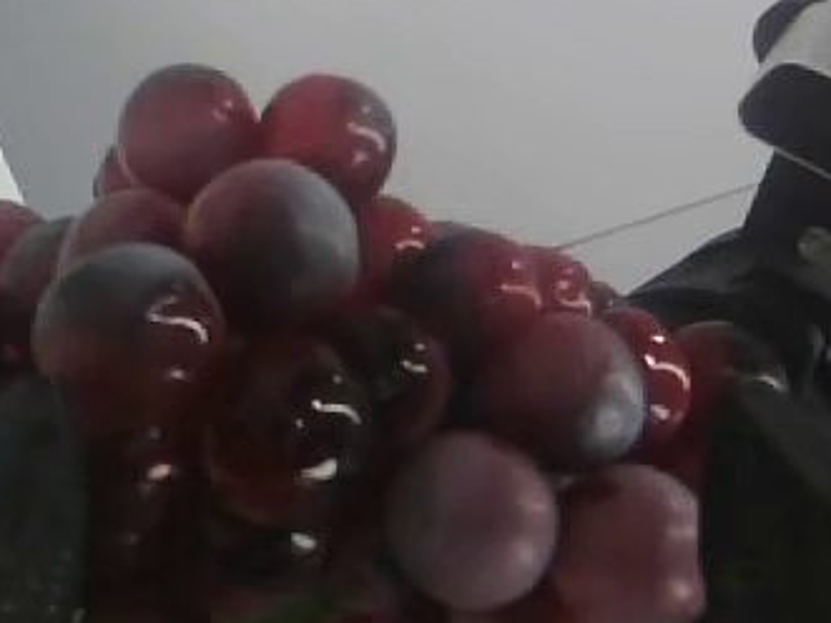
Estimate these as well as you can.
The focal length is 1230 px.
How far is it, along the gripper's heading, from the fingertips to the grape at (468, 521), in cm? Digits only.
1.4
